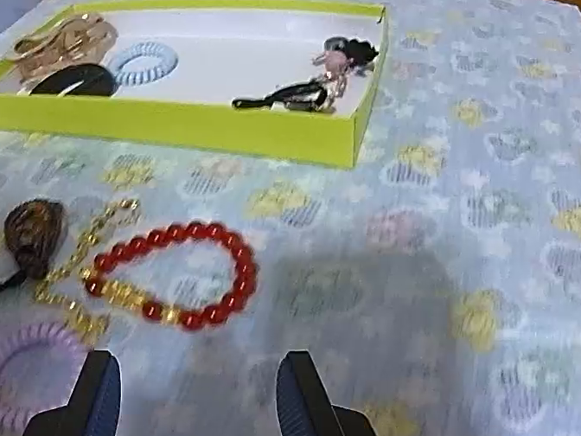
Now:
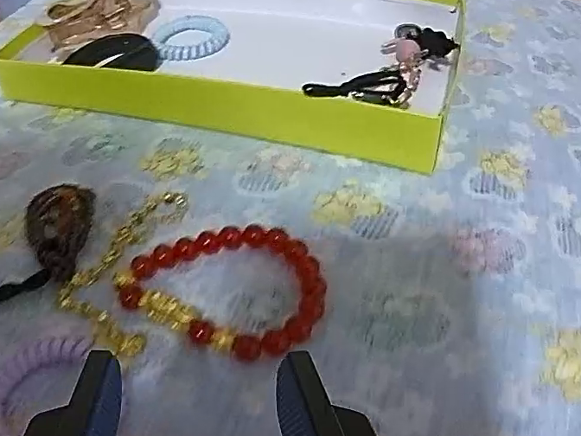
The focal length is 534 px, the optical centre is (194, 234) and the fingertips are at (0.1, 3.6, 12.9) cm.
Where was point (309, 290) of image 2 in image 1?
[243, 272]
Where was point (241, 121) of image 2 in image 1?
[186, 135]
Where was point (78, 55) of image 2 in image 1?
[43, 85]
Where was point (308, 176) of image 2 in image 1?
[243, 178]
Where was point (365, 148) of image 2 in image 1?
[293, 150]
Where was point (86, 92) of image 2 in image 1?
[52, 118]
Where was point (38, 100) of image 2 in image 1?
[10, 128]
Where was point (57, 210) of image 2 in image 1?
[31, 221]
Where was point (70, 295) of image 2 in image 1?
[45, 289]
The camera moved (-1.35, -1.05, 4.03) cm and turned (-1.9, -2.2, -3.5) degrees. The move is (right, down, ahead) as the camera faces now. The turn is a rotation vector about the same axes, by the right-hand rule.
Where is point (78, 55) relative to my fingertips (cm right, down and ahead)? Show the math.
In image 1: (43, 85)
Lens distortion: too large to triangulate
Depth ≈ 33.5 cm
Right of the camera ≈ -7.7 cm
Down from the camera ≈ -11.9 cm
From the fingertips = (right, down, depth) - fingertips = (-7.7, -11.9, 33.5) - (0.1, 3.6, 12.9) = (-7.8, -15.5, 20.6) cm
Between the fingers? no
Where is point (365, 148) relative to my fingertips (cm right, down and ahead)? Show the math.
In image 1: (293, 150)
Lens distortion: too large to triangulate
Depth ≈ 23.7 cm
Right of the camera ≈ 7.9 cm
Down from the camera ≈ -4.0 cm
From the fingertips = (right, down, depth) - fingertips = (7.9, -4.0, 23.7) - (0.1, 3.6, 12.9) = (7.8, -7.6, 10.8) cm
Between the fingers? no
